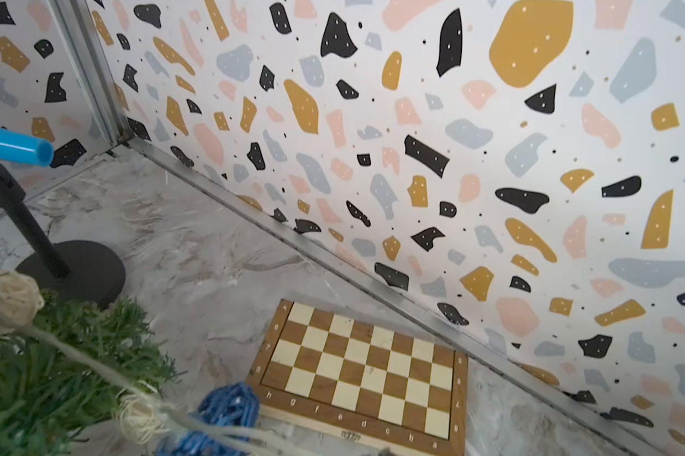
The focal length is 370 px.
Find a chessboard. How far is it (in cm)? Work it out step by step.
Pixel: (364, 383)
Edges: (258, 352), (464, 412)
Size in the image = √((464 - 258)² + (412 - 352)²) = 215 px
Actual size ≈ 23.6 cm
Depth = focal length · actual size / size in the image = 370 · 23.6 / 215 = 40.6 cm
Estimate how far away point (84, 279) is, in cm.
43.9
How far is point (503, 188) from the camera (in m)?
0.382
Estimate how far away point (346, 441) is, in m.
0.400
